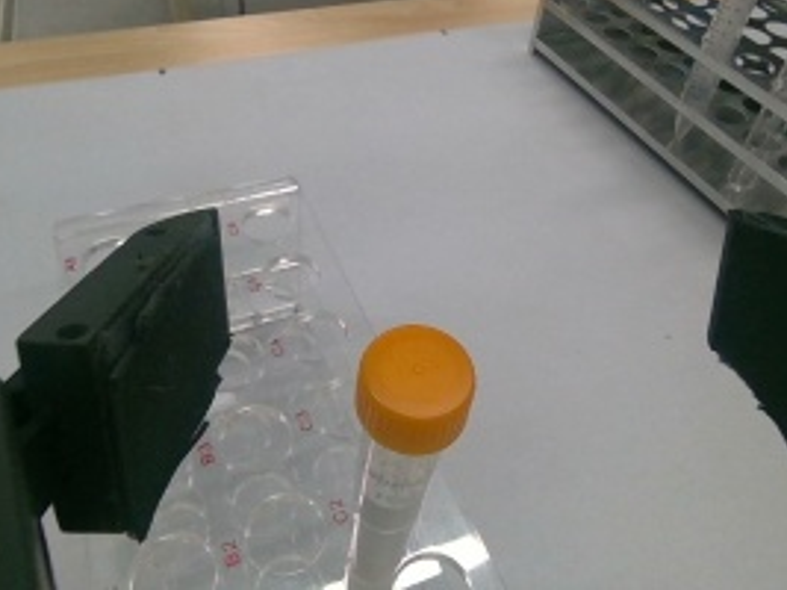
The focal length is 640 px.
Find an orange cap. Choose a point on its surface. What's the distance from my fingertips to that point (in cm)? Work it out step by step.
Where the fingertips would meet: pixel (460, 247), depth ≈ 11.2 cm
Orange cap: pixel (414, 379), depth ≈ 11.1 cm
Forward = object depth - fingertip depth = 11.1 - 11.2 = -0.1 cm
Right of the fingertips ≈ -0.8 cm
Down from the fingertips ≈ 2.3 cm
Total distance = sqrt(forward^2 + right^2 + down^2) = sqrt((-0.1)^2 + (-0.8)^2 + 2.3^2) = 2.4 cm
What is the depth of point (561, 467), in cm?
23.2
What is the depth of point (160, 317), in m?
0.076
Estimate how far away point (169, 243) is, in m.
0.086
